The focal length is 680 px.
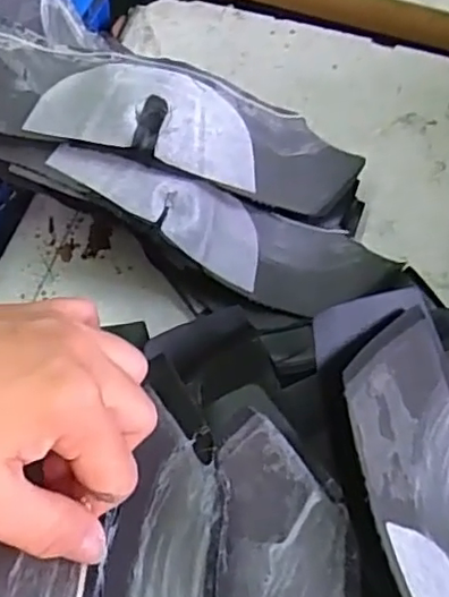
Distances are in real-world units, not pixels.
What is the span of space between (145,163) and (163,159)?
12 mm

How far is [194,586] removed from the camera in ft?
0.847

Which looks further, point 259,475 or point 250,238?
point 250,238

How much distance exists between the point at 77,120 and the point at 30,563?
26.2 centimetres

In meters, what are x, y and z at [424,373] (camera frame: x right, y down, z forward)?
(0.089, 0.033, 0.316)

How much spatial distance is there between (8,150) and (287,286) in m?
0.204

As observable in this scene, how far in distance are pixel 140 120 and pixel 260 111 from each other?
93 mm

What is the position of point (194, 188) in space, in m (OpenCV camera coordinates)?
(-0.019, -0.070, 0.427)

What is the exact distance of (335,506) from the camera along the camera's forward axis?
0.927 feet

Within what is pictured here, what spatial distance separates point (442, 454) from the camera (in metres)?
0.311

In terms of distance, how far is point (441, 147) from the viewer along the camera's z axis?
21.08 inches

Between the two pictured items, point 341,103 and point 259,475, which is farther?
point 341,103

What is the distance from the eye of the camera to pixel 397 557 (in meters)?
0.260

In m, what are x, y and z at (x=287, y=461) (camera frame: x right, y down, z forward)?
(0.025, 0.065, 0.285)

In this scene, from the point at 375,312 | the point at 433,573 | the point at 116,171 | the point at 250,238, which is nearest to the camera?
the point at 433,573

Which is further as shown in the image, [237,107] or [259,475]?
[237,107]

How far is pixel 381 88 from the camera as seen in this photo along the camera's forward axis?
0.563 metres

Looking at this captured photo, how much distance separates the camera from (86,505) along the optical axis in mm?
243

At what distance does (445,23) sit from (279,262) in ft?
0.888

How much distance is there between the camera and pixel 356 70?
57.0 centimetres

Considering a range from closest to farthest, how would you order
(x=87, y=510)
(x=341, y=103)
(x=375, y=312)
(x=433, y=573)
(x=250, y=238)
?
(x=87, y=510) < (x=433, y=573) < (x=375, y=312) < (x=250, y=238) < (x=341, y=103)

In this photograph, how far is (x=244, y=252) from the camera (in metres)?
0.451

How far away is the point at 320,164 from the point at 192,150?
114 mm
